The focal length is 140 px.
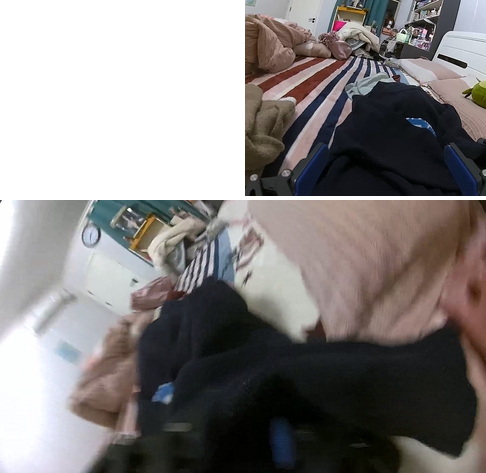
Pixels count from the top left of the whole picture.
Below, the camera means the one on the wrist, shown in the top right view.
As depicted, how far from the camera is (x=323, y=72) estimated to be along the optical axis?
0.723m

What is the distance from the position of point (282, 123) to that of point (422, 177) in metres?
0.278

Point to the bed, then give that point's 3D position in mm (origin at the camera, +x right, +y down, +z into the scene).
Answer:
(314,85), at (-216, -53, 540)

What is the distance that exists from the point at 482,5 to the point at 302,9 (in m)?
3.529

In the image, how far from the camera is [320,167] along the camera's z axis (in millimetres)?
96

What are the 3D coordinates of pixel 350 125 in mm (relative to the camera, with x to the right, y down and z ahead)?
(-33, 58, 291)

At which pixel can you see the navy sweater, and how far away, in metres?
(392, 154), 0.246 metres

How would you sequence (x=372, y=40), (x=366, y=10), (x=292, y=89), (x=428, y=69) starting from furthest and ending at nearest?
(x=366, y=10)
(x=372, y=40)
(x=428, y=69)
(x=292, y=89)

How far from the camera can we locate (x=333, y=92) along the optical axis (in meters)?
0.518

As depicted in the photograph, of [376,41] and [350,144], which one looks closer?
[350,144]

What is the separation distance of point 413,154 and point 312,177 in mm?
224

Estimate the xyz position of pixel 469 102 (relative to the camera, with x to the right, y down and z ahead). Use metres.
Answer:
(0.501, 0.016, 0.526)

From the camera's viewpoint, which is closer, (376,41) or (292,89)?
(292,89)

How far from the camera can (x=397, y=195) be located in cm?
18.1

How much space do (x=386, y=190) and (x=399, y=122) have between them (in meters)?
0.164

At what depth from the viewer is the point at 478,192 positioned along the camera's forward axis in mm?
43

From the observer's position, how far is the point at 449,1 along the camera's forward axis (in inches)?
46.61

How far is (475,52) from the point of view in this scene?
0.836m

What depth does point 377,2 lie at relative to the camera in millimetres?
2465
